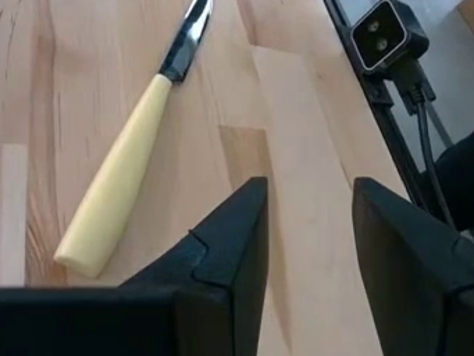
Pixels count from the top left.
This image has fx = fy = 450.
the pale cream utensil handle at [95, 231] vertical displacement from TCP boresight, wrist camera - 43 millimeters down
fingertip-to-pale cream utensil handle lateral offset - 80 millimeters left
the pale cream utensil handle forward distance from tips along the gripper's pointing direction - 52 millimeters
